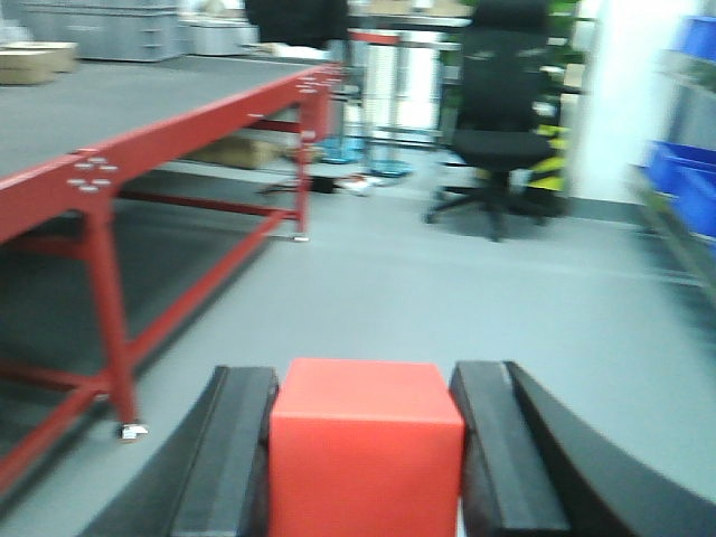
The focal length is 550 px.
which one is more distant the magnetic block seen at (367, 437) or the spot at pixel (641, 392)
the spot at pixel (641, 392)

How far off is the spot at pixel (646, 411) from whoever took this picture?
162 cm

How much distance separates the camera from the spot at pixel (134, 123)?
140 cm

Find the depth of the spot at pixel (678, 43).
232 cm

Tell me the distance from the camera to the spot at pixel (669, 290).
228 cm

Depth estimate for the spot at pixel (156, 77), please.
208 cm

